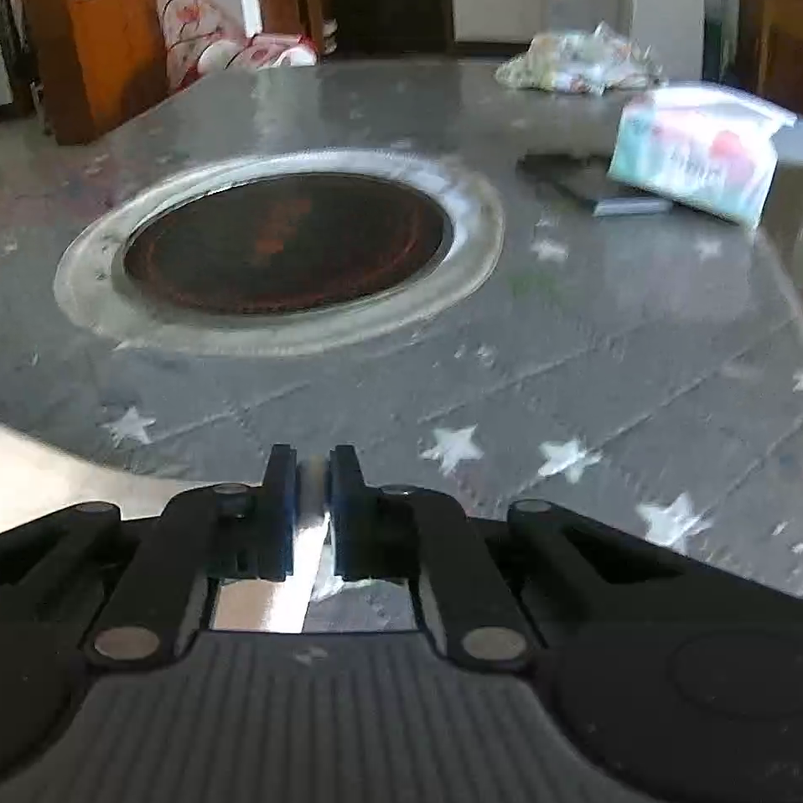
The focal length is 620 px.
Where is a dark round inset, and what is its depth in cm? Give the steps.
Pixel: (298, 242)
Opposite edges: (125, 269), (448, 220)
Apparent size = sqrt((448 - 125)**2 + (269 - 220)**2) = 327 px
Real size ~ 21.8 cm
Depth = focal length * real size / apparent size = 620 * 21.8 / 327 = 41.3 cm
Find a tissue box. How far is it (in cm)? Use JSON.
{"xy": [689, 144], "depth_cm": 35.8}
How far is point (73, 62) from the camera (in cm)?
299.7
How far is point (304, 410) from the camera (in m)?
0.263
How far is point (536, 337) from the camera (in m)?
0.285
